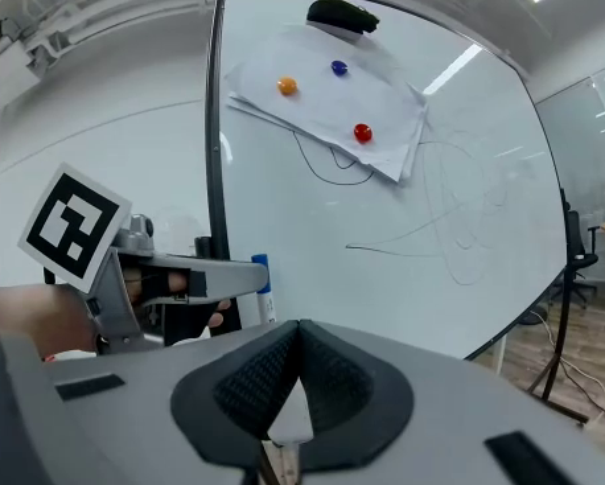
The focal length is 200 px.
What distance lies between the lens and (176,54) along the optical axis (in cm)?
104.5

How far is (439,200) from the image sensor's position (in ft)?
0.97

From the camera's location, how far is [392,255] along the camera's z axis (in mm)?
281

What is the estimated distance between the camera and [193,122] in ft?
3.60

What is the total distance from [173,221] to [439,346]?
114.3 centimetres

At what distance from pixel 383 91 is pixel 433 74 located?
0.19m

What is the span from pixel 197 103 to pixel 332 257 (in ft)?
4.94

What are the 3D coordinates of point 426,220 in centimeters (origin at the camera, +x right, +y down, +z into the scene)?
(20.1, -3.3, 29.2)

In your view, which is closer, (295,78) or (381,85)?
(295,78)

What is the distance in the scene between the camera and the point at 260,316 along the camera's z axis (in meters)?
0.20

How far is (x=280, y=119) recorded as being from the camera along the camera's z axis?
0.25 m

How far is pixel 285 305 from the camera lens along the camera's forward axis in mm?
256

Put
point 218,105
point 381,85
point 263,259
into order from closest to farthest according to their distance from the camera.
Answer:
point 263,259 → point 218,105 → point 381,85

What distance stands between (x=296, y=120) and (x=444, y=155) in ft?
0.91

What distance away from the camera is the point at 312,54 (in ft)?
0.84

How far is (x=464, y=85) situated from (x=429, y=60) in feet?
0.38

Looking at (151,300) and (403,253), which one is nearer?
(151,300)

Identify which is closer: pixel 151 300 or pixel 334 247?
pixel 151 300

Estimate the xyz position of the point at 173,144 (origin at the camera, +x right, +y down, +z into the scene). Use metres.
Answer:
(-0.853, -0.629, 1.077)

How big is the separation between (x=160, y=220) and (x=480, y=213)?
1.25 meters

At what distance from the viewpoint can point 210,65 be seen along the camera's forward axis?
0.23 meters

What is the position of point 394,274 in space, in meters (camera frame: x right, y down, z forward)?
(0.136, 0.049, 0.282)

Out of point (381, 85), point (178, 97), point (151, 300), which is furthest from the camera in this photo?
point (178, 97)
